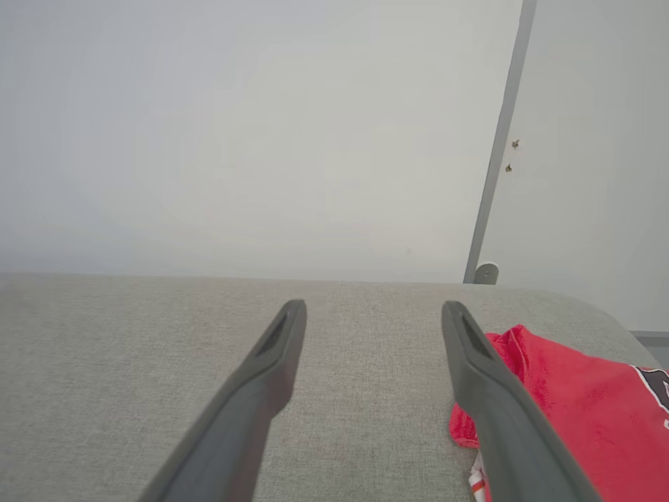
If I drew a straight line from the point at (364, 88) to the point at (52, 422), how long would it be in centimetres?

44.7 cm

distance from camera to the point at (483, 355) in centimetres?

8.0 cm

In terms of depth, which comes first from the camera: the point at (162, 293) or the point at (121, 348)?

the point at (121, 348)

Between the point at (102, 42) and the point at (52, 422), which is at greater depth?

the point at (102, 42)

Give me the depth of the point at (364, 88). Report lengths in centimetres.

44.2 cm

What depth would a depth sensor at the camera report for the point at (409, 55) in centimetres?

41.8 cm

